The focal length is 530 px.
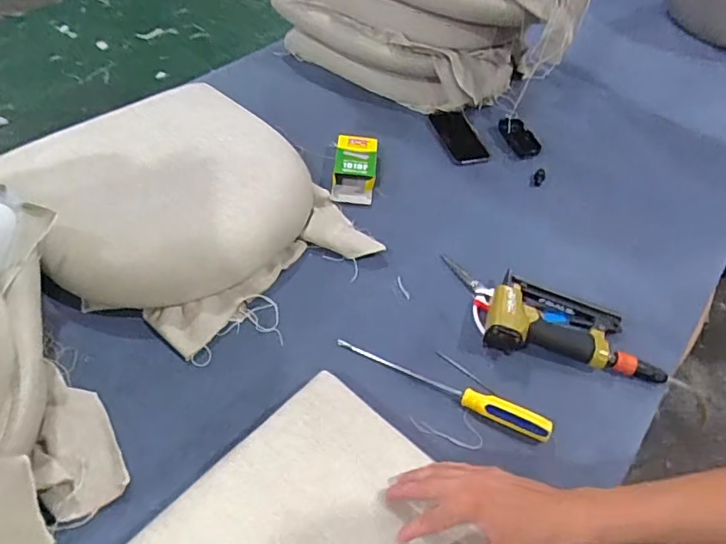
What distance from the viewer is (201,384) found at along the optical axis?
697 mm

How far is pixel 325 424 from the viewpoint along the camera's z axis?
612 millimetres

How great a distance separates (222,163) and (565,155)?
0.664 m

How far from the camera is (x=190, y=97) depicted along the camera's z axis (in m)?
1.023

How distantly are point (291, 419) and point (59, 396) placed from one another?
307 millimetres

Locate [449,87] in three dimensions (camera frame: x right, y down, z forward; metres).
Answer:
(0.179, -0.386, 1.099)

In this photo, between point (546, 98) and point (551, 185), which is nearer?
point (551, 185)

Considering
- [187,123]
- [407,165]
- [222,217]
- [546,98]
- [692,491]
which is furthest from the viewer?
[546,98]

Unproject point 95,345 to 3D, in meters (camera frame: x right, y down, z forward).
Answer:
(-0.368, 0.102, 0.722)

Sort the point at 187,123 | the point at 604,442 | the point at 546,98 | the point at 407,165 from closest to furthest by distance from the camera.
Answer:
the point at 604,442 < the point at 187,123 < the point at 407,165 < the point at 546,98

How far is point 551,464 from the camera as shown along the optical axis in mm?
669

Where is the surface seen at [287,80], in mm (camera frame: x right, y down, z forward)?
(-175, -443, 1202)

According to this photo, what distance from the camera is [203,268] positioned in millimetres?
768

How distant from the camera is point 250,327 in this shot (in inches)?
29.94

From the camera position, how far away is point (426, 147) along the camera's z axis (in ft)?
3.496

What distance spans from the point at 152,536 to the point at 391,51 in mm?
929

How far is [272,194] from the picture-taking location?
851 mm

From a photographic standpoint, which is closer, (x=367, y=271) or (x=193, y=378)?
(x=193, y=378)

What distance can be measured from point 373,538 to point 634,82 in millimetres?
1312

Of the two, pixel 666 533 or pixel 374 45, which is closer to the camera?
pixel 666 533

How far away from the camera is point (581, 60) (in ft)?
4.245

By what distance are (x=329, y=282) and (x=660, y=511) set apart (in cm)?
52.0

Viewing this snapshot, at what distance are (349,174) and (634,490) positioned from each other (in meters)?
0.667
